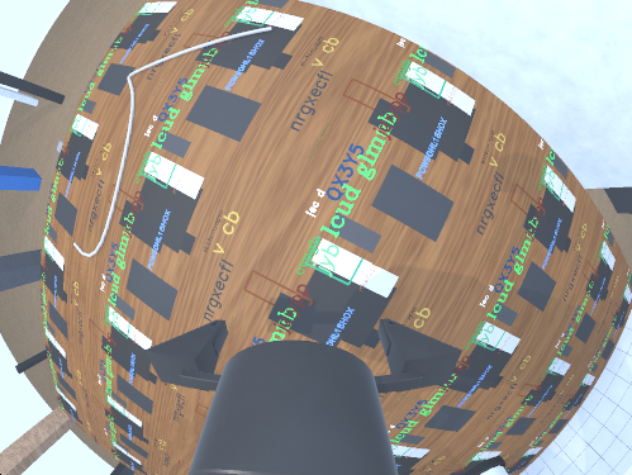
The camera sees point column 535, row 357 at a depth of 8.1 in.
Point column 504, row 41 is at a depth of 10.8 in.
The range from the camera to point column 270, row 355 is 3.5 in.
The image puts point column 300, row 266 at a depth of 8.1 in.
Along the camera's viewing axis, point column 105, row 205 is 8.2 in out.
